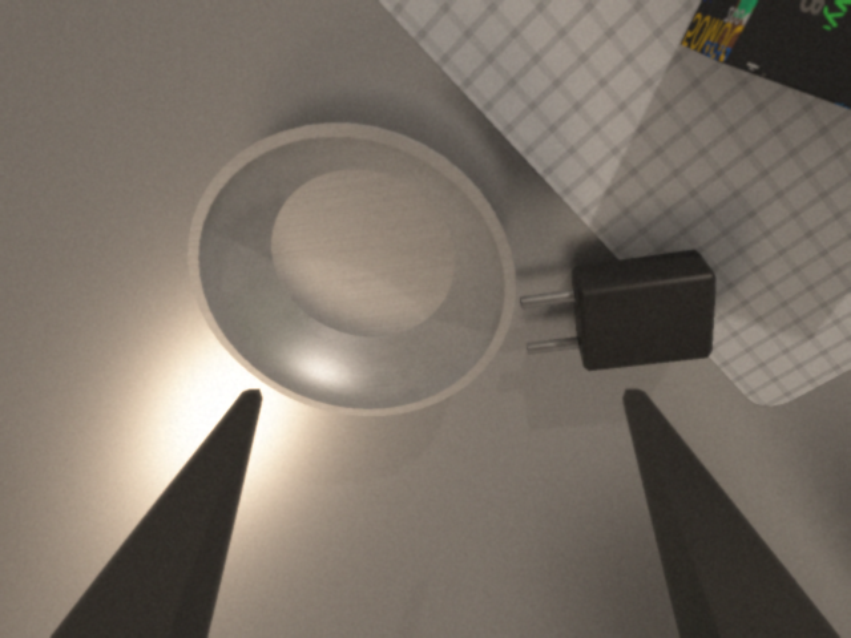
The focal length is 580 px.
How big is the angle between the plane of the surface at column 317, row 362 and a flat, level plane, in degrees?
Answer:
50
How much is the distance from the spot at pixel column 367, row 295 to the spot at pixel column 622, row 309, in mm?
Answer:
85
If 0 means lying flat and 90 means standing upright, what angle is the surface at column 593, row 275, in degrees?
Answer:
90
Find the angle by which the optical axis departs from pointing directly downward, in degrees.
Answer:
32
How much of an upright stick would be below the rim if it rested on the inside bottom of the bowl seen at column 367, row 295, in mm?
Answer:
22
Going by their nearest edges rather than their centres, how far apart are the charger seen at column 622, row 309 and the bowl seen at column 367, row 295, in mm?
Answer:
10
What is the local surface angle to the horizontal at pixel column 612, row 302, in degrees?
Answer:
3
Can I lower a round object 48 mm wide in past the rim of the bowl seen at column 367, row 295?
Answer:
Yes.
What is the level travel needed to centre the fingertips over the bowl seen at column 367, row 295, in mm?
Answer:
31
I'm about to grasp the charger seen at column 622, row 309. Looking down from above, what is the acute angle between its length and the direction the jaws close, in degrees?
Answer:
11
